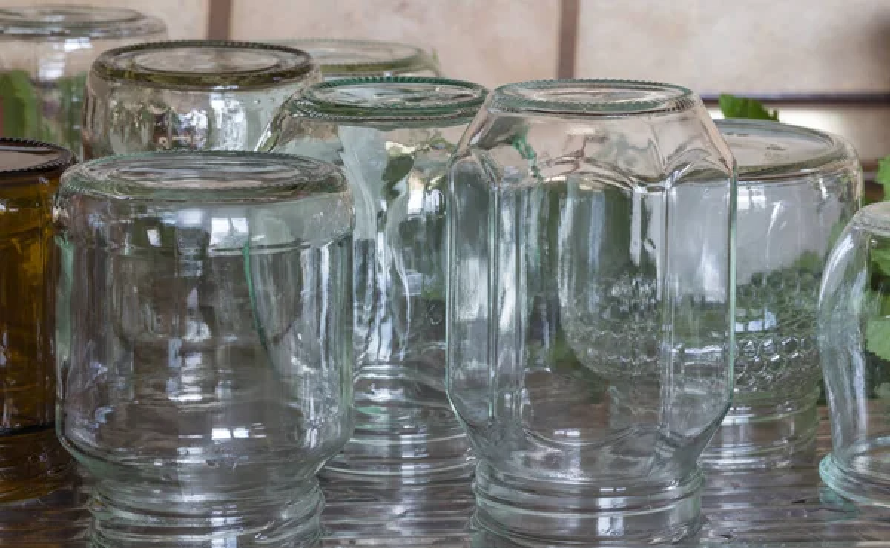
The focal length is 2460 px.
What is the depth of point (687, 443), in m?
0.756
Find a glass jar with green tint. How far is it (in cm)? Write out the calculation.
Pixel: (392, 262)
Edges: (377, 77), (410, 484)
Size in the image = sqrt((410 - 377)**2 + (484 - 77)**2) = 408 px
True size ~ 13.3 cm
Distance = focal length * true size / size in the image = 2460 * 13.3 / 408 = 80.2 cm
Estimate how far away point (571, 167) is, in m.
0.748
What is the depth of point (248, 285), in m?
0.732
